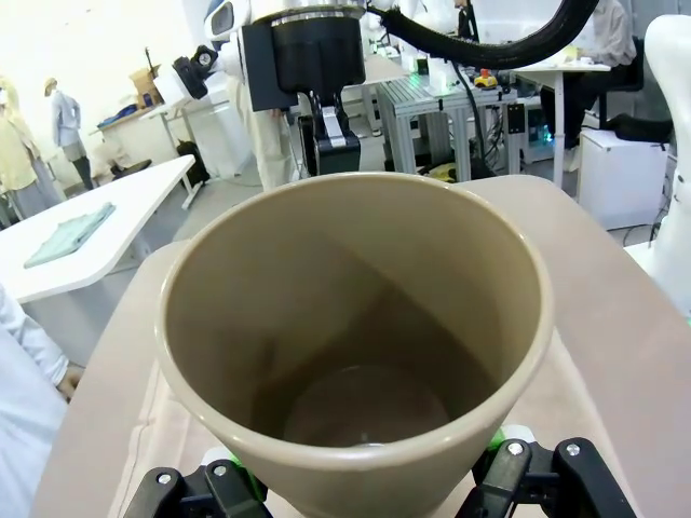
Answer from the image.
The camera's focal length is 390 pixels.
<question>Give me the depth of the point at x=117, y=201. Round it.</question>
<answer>roughly 0.9m</answer>
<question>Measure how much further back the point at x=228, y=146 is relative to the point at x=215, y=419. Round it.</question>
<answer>roughly 3.2m</answer>
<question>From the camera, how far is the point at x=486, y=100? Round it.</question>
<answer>roughly 1.6m</answer>
